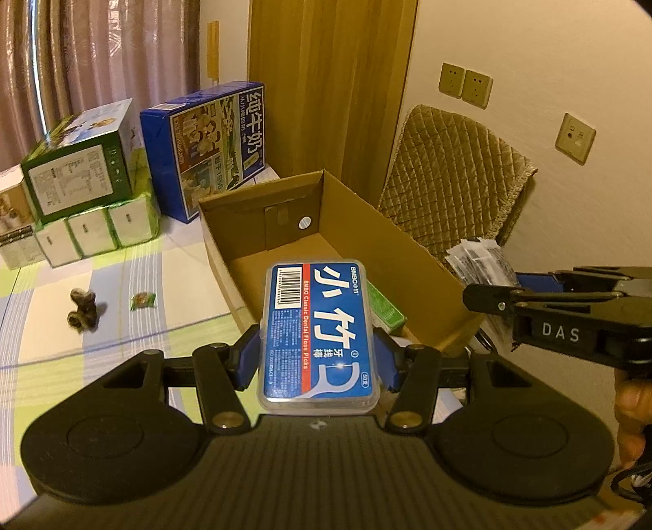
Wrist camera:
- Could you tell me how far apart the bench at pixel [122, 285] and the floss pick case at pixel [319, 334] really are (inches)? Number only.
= 17.4
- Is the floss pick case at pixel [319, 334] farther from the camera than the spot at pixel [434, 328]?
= no
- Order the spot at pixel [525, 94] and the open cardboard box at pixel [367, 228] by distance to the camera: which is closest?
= open cardboard box at pixel [367, 228]
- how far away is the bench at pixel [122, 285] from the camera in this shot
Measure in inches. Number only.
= 17.0
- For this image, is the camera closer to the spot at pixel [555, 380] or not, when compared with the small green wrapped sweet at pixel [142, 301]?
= no
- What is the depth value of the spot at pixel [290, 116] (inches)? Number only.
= 29.1
